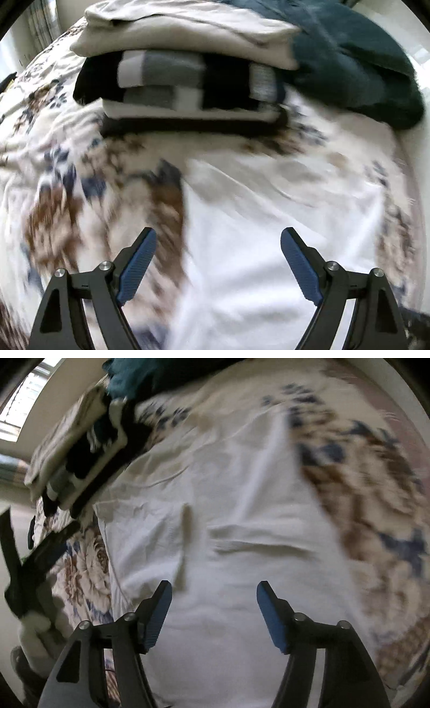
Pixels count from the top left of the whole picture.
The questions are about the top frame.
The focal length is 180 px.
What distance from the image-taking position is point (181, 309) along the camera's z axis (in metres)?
0.144

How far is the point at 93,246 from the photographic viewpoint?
15.4cm

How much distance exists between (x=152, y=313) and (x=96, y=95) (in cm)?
24.6

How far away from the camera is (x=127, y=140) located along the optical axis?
216 mm

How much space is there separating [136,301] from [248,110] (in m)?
0.252

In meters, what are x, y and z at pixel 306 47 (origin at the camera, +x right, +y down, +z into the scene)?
(0.192, -0.275, 0.270)

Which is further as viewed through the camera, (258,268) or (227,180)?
(227,180)

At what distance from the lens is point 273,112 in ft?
0.690

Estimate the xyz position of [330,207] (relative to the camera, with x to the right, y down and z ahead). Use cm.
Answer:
(17.3, 4.8, 22.3)

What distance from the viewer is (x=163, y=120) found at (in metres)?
0.214

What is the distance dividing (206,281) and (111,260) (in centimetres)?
10.7

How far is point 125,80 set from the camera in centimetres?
14.5

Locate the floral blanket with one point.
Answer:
(53, 186)

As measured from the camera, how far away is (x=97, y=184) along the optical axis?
0.185 m

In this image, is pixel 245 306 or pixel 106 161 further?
pixel 106 161

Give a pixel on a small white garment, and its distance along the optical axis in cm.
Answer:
(269, 223), 20.3 cm

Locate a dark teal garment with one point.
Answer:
[353,57]

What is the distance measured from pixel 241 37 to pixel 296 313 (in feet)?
1.057

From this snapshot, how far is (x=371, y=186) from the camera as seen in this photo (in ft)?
0.838

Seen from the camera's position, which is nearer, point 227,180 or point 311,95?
point 227,180
